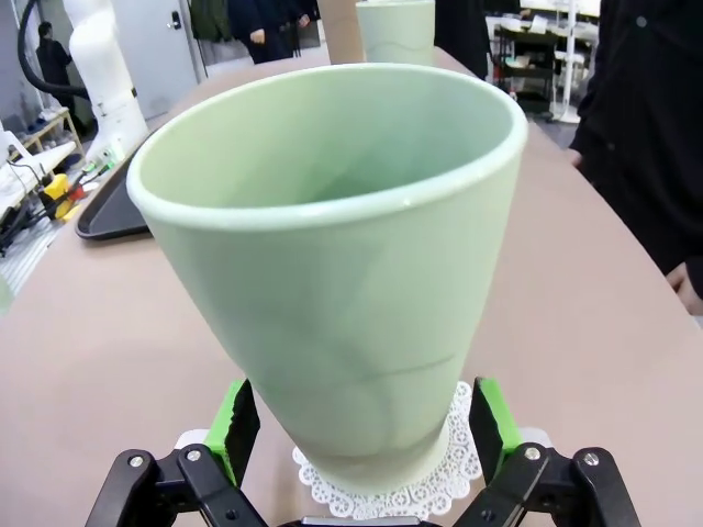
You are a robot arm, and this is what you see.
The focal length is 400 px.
> Is pixel (511, 385) in front of pixel (533, 309), as seen from the camera?
Yes.
> From the camera, how far is pixel (533, 246), in centimetres? Number only.
28.0
> For this image, determine the depth of pixel (44, 389). Measure in centimetres. Number only.
22.4
> Give the depth of pixel (291, 107) relative to the camera. Measure in centimetres. Number only.
11.6
> Quick one: depth of pixel (388, 48), in centimetres? Number only.
36.9
> Give me the direct distance from pixel (533, 246) to pixel (511, 385). Measure in centimetres. Number only.
12.5
> Let me know whether pixel (385, 378) is farther from the camera than 5 cm.
Yes.
